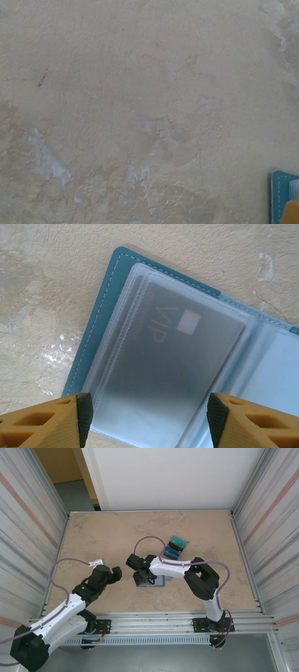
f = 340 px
Is the card holder at (282, 189) inside 8.7 centimetres of the manipulator's finger tips? Yes or no?
=> No
